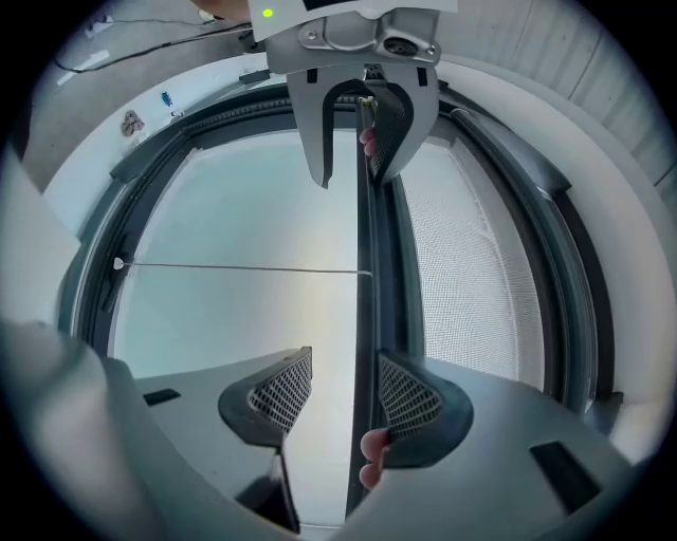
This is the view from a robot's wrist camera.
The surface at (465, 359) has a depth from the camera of 0.16 meters.
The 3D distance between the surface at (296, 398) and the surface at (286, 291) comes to 0.13 meters.
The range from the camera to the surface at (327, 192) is 0.25 meters.
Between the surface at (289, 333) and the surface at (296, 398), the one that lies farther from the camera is the surface at (289, 333).
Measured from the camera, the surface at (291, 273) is 0.20 meters away.
